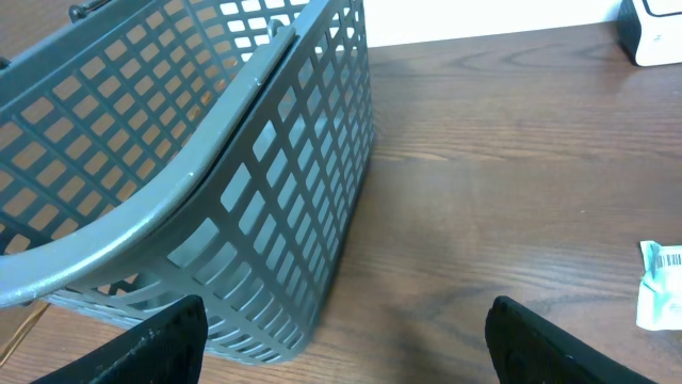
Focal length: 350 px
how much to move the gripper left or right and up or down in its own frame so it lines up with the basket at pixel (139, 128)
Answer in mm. The gripper should go 246 millimeters left and 41 millimeters down.
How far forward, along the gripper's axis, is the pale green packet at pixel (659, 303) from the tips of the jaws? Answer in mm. 165 millimeters along the approach axis.
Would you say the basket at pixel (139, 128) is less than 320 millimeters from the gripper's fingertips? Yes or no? no
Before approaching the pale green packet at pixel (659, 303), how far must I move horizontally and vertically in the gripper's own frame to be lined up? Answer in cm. You'd move 28.7 centimeters right and 15.5 centimeters down.
